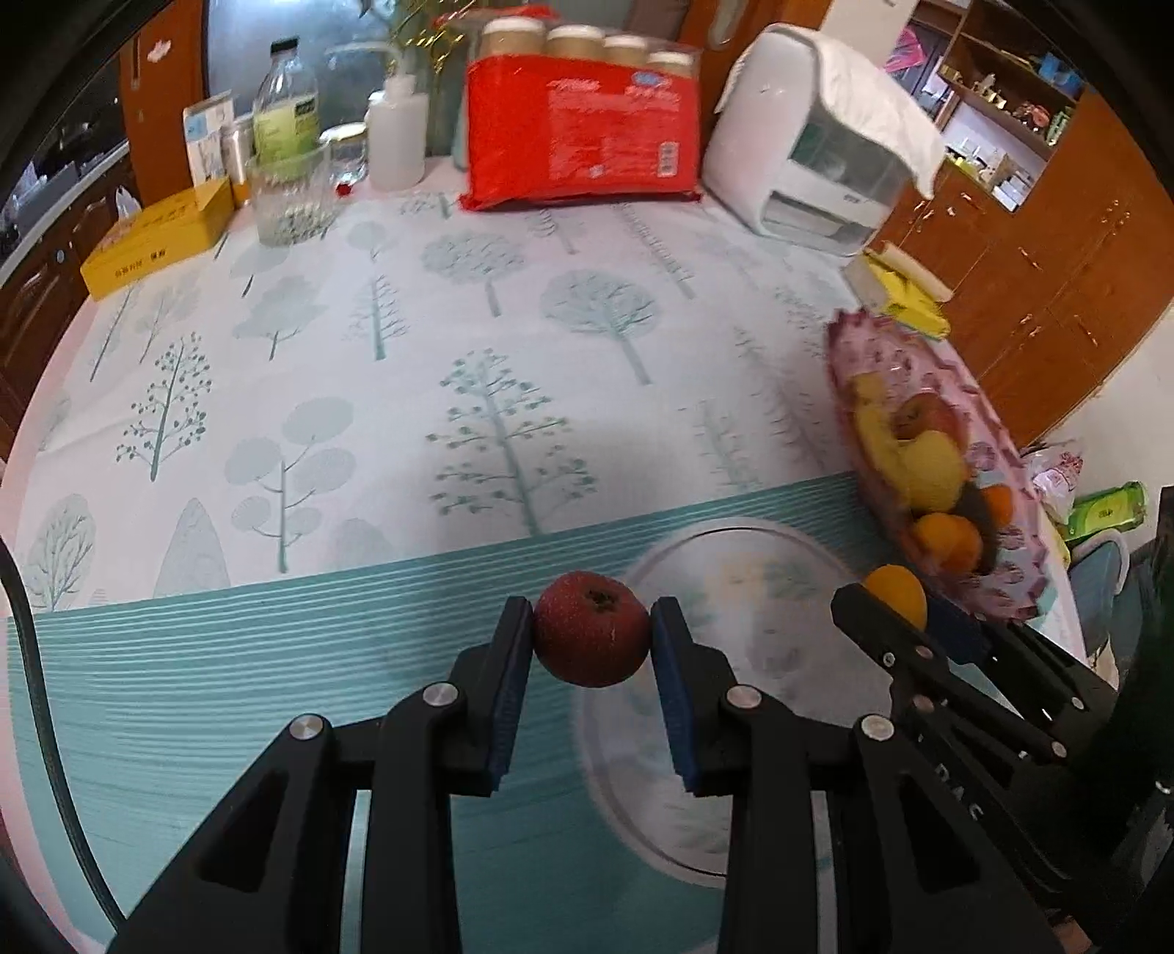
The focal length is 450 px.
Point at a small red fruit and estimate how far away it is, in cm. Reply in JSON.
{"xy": [591, 630], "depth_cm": 11.1}
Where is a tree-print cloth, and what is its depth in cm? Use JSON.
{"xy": [411, 381], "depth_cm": 24.5}
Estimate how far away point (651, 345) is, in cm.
30.4
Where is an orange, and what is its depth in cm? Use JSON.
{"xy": [897, 594], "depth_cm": 13.8}
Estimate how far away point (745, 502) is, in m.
0.26
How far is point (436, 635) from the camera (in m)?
0.18
